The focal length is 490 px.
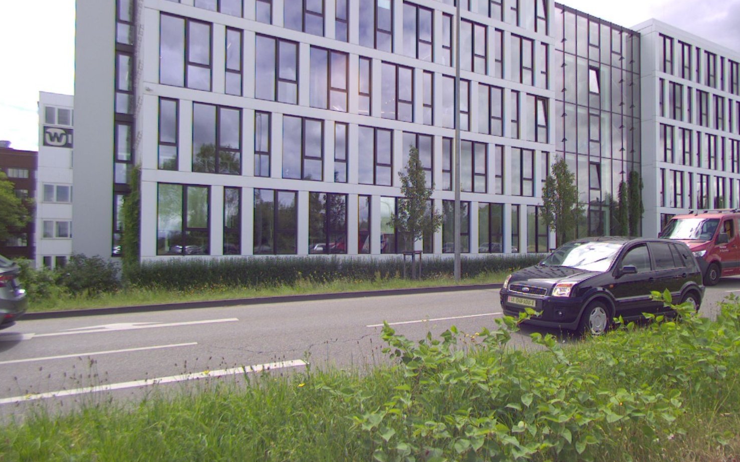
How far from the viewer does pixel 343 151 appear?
25.5 m

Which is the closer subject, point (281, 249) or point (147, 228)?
point (147, 228)

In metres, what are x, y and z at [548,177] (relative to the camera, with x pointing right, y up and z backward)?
(9.76, 2.79, -26.52)

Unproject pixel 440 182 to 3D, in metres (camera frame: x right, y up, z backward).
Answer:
(4.06, 2.66, -28.23)

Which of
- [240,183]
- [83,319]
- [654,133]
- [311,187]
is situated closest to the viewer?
[83,319]

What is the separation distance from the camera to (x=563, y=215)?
26.0 m

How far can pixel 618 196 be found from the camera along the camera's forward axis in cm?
3810

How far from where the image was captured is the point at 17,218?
81493mm

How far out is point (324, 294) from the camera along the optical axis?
38.3 feet

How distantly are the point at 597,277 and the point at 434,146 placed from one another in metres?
21.2

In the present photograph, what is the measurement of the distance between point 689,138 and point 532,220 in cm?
2007

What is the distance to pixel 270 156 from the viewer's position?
23506 millimetres

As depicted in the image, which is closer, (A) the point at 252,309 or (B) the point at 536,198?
(A) the point at 252,309

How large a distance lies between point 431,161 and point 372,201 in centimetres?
454

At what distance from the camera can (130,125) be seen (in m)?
25.1

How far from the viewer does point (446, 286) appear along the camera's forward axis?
13430mm

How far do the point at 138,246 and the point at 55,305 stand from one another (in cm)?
1471

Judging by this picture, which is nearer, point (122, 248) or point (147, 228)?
point (147, 228)

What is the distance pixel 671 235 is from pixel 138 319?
53.7ft

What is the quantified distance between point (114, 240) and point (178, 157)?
7376mm

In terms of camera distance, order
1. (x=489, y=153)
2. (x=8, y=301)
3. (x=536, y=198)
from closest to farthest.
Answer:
(x=8, y=301), (x=489, y=153), (x=536, y=198)

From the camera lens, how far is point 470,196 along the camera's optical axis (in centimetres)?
2925

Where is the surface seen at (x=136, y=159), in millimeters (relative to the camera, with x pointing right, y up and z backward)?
(-10370, 3055, -22499)
